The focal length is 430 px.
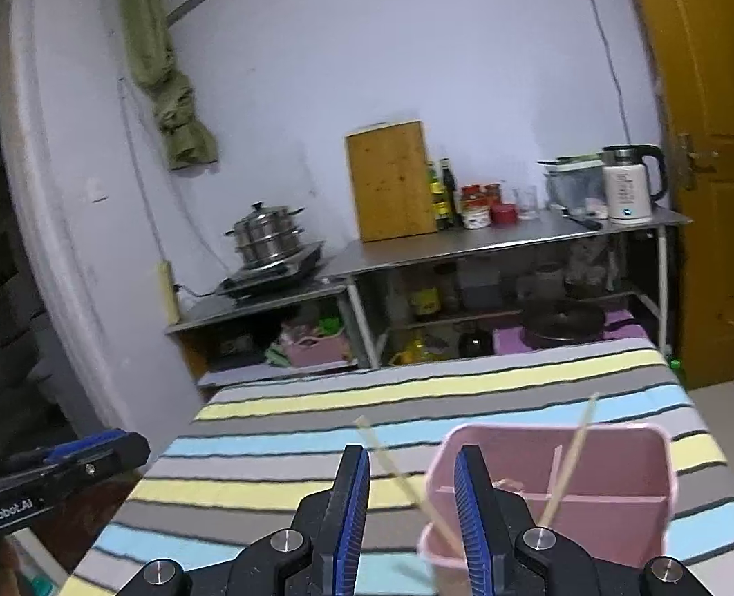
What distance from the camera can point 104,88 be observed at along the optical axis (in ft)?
4.098

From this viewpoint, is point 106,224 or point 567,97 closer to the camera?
point 106,224

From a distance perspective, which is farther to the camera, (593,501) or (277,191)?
(277,191)

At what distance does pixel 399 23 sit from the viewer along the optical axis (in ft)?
4.691

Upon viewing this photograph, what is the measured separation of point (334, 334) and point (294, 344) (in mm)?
150

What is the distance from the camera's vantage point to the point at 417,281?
1621 millimetres

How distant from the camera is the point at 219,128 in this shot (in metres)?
1.700

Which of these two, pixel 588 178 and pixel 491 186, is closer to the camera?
pixel 588 178

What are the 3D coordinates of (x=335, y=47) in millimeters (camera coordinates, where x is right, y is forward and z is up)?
(-148, 1509, 1022)

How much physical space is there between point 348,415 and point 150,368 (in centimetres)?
111.4

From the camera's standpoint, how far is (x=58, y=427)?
2464 millimetres

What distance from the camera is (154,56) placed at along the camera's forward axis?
136.1 cm

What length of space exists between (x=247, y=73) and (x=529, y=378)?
1.683 meters

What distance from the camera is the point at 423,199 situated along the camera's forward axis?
157.2cm

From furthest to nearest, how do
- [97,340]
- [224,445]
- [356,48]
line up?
[356,48], [97,340], [224,445]

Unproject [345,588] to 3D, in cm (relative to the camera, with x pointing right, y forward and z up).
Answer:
(-0.5, 6.8, -5.5)

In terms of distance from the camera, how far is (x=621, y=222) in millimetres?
1090

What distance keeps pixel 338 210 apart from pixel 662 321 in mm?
1302

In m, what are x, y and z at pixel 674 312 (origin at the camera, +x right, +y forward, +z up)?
(1.127, 1.276, -0.019)

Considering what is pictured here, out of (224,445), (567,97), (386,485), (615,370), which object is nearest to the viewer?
(386,485)

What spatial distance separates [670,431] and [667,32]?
1.337m

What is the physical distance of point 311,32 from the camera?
59.12 inches

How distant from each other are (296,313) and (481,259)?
0.715m
